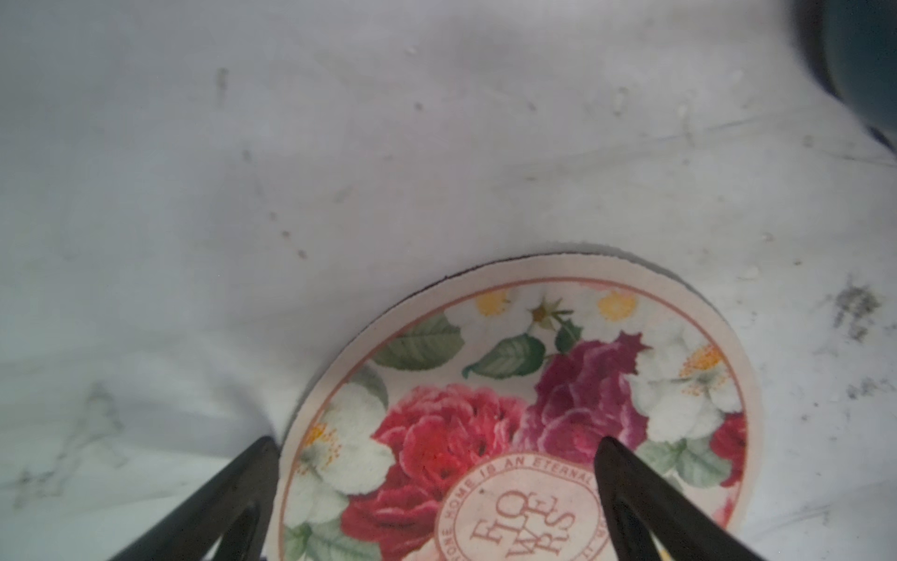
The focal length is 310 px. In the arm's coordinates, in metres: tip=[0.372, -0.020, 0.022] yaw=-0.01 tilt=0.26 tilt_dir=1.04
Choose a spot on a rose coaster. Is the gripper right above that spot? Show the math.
Rose coaster: at (453, 421)
Spot straight below the gripper: (441, 444)
Offset right in the image: about 0.003 m
Offset up in the image: about 0.007 m
Image right, in the arm's axes = (cos(yaw), sin(yaw)) = (cos(-0.01), sin(-0.01)) = (1.000, -0.010)
Image up, in the arm's axes = (-sin(yaw), cos(yaw)) = (0.010, 1.000)
Move = offset right * image right + offset up * image up = 0.003 * (1.000, -0.010) + 0.007 * (0.010, 1.000) = (0.003, 0.007) m
New position = tip + move = (0.372, -0.020) + (0.003, 0.007) = (0.375, -0.013) m
Distance to move = sqrt(0.003^2 + 0.007^2) = 0.008 m
Lined up (within 0.02 m)? 0.008 < 0.02, so yes
